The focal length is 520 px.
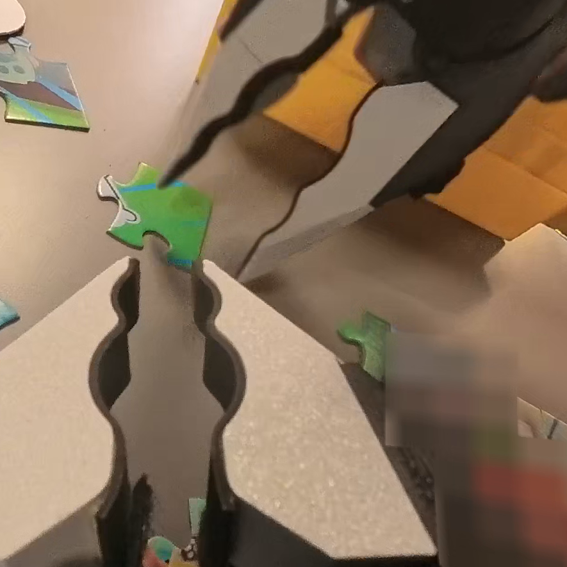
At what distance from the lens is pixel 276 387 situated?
0.300ft

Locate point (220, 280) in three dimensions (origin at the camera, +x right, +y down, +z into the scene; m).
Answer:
(-0.016, 0.000, 0.121)

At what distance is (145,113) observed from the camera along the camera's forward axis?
0.30 m

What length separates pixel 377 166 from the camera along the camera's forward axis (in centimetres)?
19.6

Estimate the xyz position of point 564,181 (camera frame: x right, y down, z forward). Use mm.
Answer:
(176, -64, 392)

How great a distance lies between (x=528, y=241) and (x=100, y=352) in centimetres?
42.9

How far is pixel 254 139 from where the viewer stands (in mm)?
343

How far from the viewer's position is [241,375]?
0.10m

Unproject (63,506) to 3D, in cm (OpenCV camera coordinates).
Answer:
(-3.0, 3.0, 6.3)

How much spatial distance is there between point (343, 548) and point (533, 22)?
16.7cm

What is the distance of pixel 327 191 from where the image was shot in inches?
7.94

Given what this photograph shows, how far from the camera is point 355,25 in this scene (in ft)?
1.04

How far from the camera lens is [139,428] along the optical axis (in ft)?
0.57

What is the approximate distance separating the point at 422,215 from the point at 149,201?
21.5 centimetres

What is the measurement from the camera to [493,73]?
0.18m
